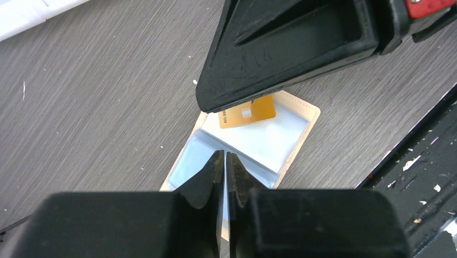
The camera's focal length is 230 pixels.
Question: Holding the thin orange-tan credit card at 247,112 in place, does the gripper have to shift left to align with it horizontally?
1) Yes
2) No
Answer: 2)

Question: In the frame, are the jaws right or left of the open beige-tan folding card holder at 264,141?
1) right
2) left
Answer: 2)

